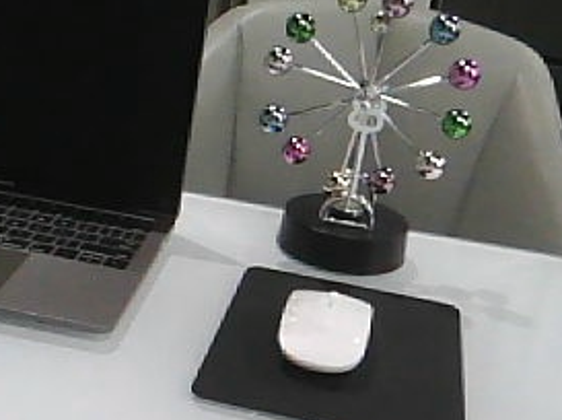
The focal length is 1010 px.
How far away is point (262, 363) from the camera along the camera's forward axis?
0.638 meters

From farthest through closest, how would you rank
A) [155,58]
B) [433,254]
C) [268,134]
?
1. [268,134]
2. [433,254]
3. [155,58]

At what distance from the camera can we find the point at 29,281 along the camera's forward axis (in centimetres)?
67.9

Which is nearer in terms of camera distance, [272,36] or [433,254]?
[433,254]

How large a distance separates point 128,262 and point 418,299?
8.63 inches

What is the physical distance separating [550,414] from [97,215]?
0.376 m

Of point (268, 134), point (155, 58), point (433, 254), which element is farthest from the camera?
point (268, 134)

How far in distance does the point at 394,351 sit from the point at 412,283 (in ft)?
0.422

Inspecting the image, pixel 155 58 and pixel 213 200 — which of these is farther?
pixel 213 200

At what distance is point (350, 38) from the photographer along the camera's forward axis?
1089 mm

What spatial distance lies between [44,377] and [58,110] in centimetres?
29.7

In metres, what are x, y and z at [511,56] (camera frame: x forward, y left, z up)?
(1.050, -0.229, 0.153)

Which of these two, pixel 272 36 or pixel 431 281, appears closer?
pixel 431 281

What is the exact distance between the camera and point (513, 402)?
65.0 centimetres

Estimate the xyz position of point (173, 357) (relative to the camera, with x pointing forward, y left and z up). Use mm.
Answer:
(635, 68, -93)

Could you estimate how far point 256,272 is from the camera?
0.767m

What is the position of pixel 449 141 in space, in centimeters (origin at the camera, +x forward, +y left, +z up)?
(103.3, -16.7, 6.8)

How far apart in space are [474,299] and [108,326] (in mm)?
300

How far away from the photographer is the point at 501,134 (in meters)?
1.018

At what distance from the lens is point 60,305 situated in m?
0.652

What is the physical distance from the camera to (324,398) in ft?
2.000

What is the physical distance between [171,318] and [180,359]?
55mm

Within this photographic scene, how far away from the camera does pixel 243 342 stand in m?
0.661
